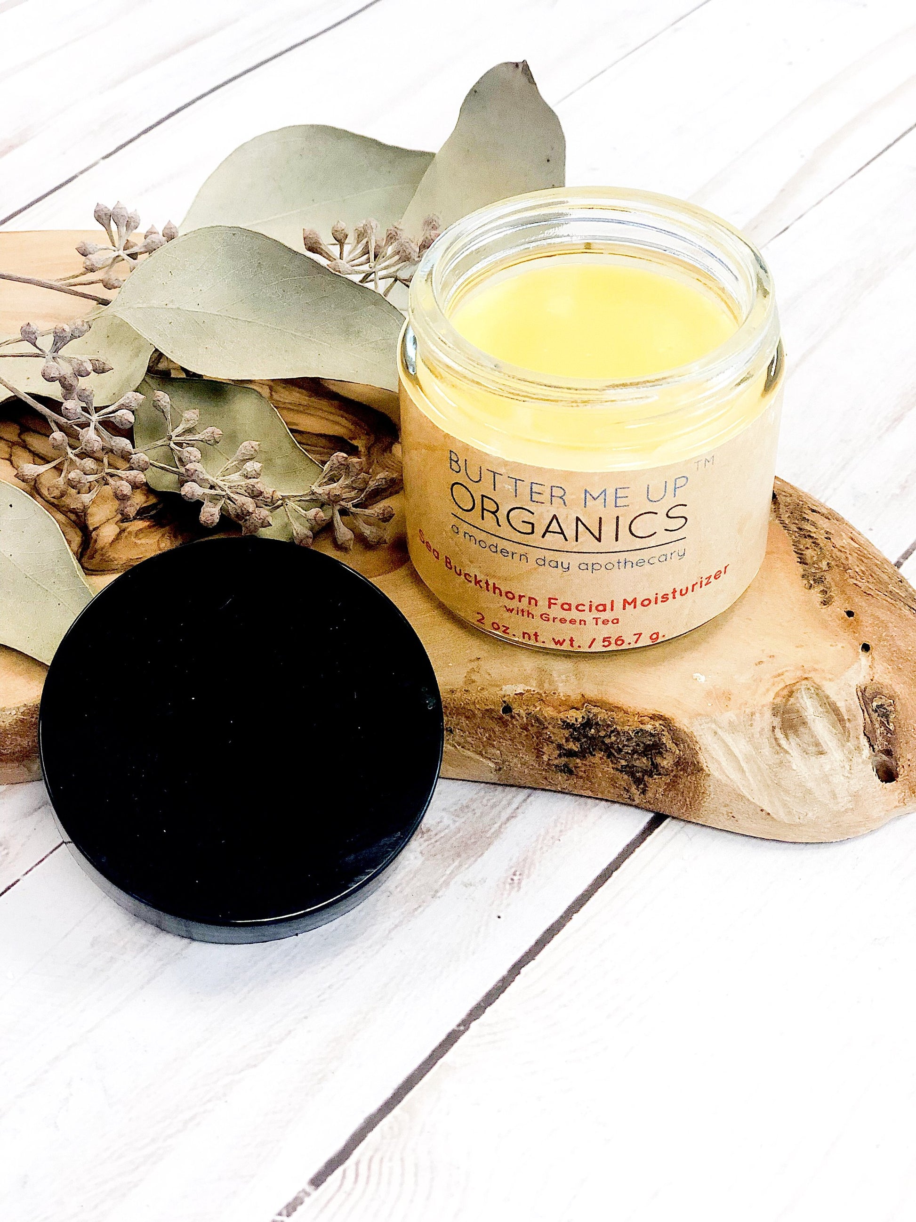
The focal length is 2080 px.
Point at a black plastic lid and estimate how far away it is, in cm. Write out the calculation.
Pixel: (241, 740)
Edges: (131, 908), (347, 571)
Size in pixels = √((347 − 131)² + (908 − 571)²) = 400 px
True size ≈ 6.2 cm
Distance = focal length × true size ÷ size in pixels = 2080 × 6.2 ÷ 400 = 32.2 cm
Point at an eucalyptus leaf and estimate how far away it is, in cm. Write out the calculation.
Pixel: (258, 311)
Edges: (128, 281), (395, 342)
Size in pixels = √((395 − 128)² + (342 − 281)²) = 274 px
True size ≈ 4.5 cm
Distance = focal length × true size ÷ size in pixels = 2080 × 4.5 ÷ 274 = 34.2 cm
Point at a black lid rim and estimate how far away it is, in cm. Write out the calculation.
Pixel: (243, 924)
Edges: (225, 942), (276, 539)
Size in pixels = √((276 − 225)² + (942 − 539)²) = 406 px
True size ≈ 6.1 cm
Distance = focal length × true size ÷ size in pixels = 2080 × 6.1 ÷ 406 = 31.3 cm
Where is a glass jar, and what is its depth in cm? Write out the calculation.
Pixel: (590, 448)
Edges: (579, 649), (601, 187)
Size in pixels = √((601 − 579)² + (649 − 187)²) = 463 px
True size ≈ 7.1 cm
Distance = focal length × true size ÷ size in pixels = 2080 × 7.1 ÷ 463 = 31.9 cm
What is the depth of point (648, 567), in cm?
32.0
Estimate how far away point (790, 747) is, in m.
0.33
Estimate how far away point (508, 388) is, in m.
0.30
